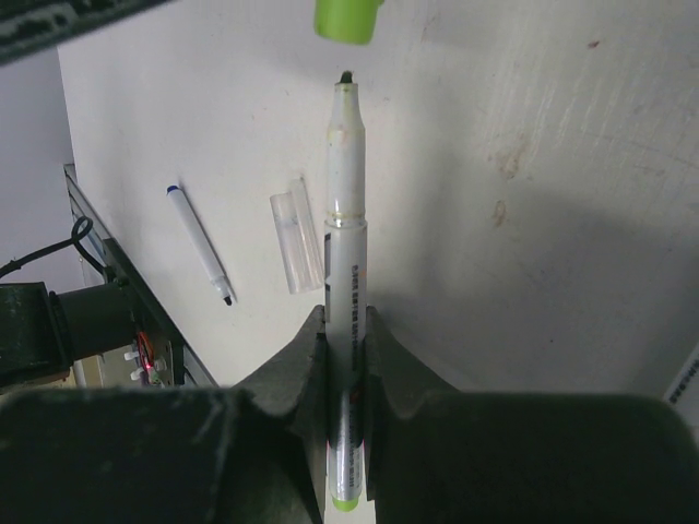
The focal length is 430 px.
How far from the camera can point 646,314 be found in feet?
0.28

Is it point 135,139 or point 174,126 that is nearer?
point 174,126

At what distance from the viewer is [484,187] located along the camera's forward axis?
0.11 m

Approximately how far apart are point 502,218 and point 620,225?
2.6 cm

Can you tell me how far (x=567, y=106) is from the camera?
89 mm

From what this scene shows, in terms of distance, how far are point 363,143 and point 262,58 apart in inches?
4.18

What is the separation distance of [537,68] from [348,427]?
0.10 meters

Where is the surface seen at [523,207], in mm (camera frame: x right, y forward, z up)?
(41, 101, 14)

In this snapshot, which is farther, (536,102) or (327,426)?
(327,426)

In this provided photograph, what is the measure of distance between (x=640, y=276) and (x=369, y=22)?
72 millimetres

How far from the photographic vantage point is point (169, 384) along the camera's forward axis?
36.1cm

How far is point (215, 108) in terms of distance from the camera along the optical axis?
20.7 centimetres

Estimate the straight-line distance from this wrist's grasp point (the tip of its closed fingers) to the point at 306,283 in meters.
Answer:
0.03

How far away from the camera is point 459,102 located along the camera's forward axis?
0.11 metres

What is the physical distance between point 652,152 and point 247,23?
0.511ft

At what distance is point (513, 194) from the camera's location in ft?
0.33

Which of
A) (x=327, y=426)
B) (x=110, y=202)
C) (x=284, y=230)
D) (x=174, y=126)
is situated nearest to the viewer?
(x=327, y=426)

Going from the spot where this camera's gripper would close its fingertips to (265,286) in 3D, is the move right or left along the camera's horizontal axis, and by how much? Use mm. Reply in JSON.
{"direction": "left", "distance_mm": 40}

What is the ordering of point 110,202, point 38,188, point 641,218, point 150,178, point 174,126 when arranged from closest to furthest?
point 641,218, point 174,126, point 150,178, point 110,202, point 38,188

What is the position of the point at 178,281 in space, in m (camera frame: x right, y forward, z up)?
(-0.124, 0.305, -0.012)

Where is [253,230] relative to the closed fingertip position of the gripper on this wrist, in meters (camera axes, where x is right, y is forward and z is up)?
(-0.045, 0.054, 0.034)

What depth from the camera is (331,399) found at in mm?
112

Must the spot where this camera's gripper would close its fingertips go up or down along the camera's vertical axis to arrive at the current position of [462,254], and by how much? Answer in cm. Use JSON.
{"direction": "up", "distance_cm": 2.0}

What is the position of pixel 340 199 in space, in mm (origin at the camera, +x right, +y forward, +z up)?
(-2, 92, 14)

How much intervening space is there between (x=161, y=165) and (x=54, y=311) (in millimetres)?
177

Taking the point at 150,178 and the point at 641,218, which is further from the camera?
the point at 150,178

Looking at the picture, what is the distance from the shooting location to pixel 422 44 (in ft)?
0.37
